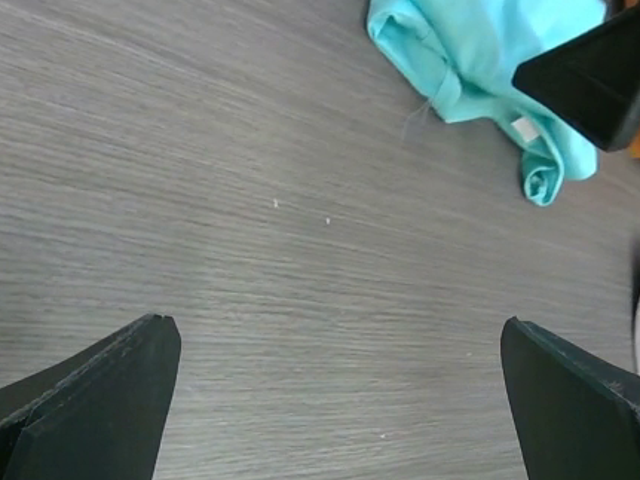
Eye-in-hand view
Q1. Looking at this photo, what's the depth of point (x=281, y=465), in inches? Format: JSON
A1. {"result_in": 10.9}

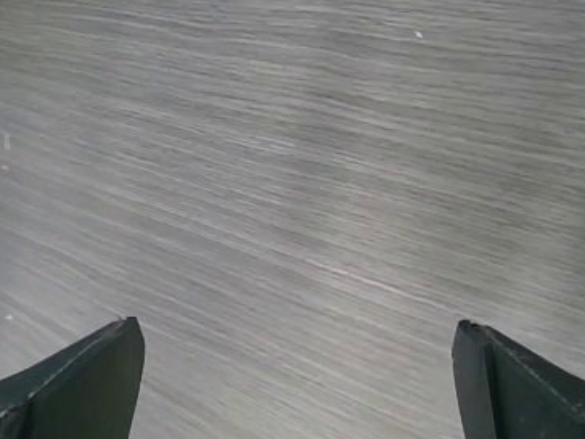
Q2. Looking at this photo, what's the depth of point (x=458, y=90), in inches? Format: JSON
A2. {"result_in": 9.8}

